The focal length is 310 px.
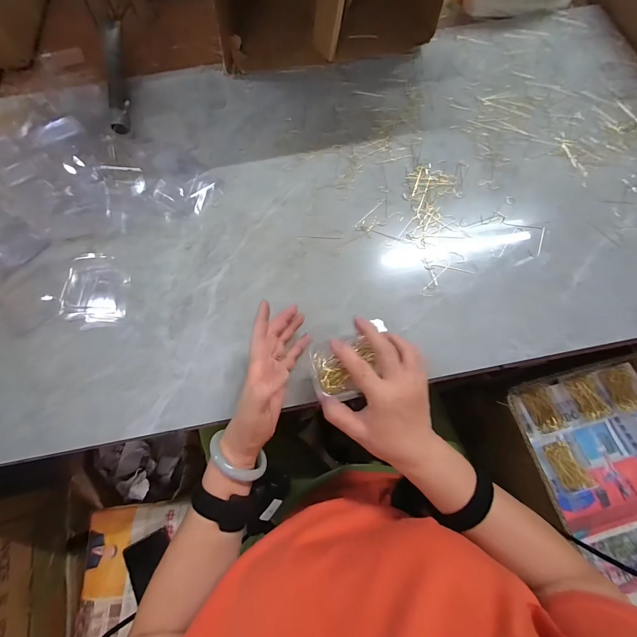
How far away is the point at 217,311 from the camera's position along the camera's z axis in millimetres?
411

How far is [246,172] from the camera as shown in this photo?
1.555 ft

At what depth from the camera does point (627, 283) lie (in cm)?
40.4

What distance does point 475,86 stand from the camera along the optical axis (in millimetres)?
526

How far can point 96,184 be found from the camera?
1.464ft

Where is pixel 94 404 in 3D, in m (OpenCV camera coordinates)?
(-0.272, 0.104, 0.375)

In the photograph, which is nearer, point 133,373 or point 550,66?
point 133,373

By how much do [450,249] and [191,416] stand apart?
1.325 feet

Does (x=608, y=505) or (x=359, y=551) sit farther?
(x=608, y=505)

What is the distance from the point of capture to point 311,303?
0.41 m

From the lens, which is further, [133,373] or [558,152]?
[558,152]

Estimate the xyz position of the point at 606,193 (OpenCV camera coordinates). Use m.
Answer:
(0.427, -0.186, 0.459)

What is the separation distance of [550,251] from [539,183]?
0.370 feet

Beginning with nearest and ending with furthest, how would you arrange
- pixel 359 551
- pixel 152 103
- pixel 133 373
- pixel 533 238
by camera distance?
pixel 359 551 < pixel 133 373 < pixel 533 238 < pixel 152 103

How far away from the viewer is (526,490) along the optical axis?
0.43 m

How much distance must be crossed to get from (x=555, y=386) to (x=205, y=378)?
0.60 metres

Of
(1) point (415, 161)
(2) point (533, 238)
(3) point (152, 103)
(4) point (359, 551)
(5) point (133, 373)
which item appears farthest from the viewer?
(3) point (152, 103)

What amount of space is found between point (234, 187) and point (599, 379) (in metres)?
0.72

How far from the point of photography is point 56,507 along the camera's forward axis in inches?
24.12

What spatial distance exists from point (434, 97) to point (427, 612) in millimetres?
662

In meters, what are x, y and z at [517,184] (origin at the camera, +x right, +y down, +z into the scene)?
(0.297, -0.201, 0.463)

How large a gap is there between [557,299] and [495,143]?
10.51 inches

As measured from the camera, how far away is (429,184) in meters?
0.46
